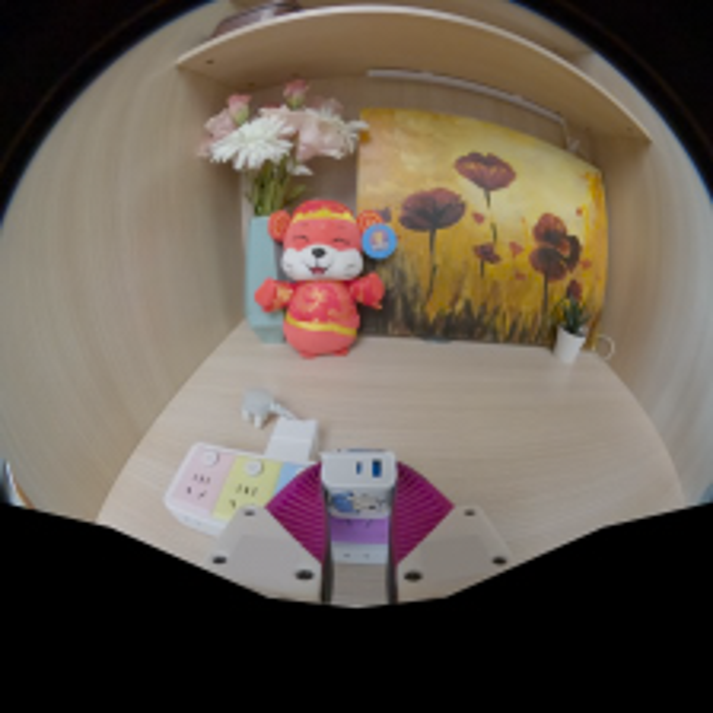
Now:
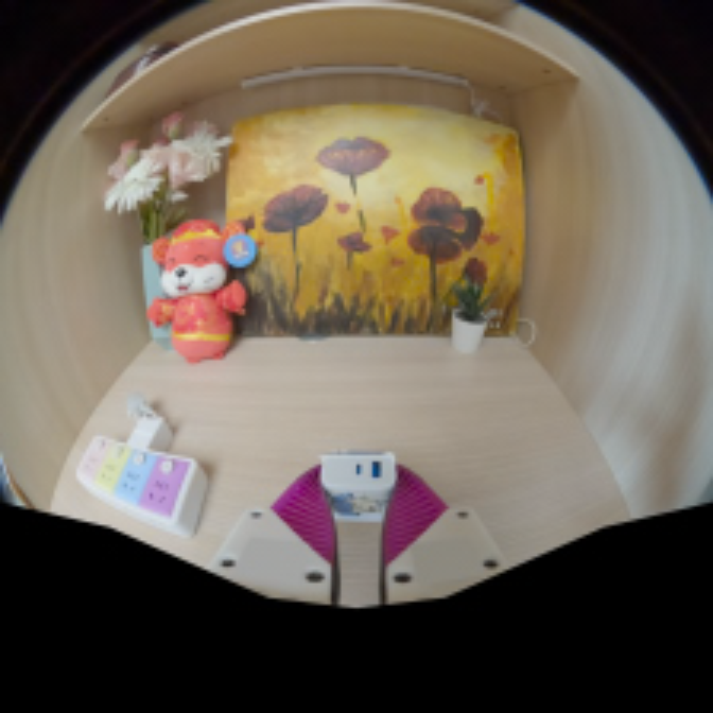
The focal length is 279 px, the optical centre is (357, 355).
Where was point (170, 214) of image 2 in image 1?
[287, 189]
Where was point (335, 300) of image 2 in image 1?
[465, 306]
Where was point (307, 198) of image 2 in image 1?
[446, 203]
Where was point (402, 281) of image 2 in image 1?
[522, 294]
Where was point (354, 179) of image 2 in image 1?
[489, 193]
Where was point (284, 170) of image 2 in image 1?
[423, 169]
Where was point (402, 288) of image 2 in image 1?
[521, 300]
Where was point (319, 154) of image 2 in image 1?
[456, 162]
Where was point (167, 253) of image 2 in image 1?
[289, 229]
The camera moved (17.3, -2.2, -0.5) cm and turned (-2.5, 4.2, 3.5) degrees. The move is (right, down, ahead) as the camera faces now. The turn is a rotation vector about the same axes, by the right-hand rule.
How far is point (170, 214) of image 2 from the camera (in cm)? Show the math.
Same point in image 1: (287, 189)
Lens distortion: too large to triangulate
Estimated depth ≈ 34.5 cm
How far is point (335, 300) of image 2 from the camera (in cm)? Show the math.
Same point in image 1: (465, 306)
Lens distortion: too large to triangulate
Estimated depth ≈ 44.0 cm
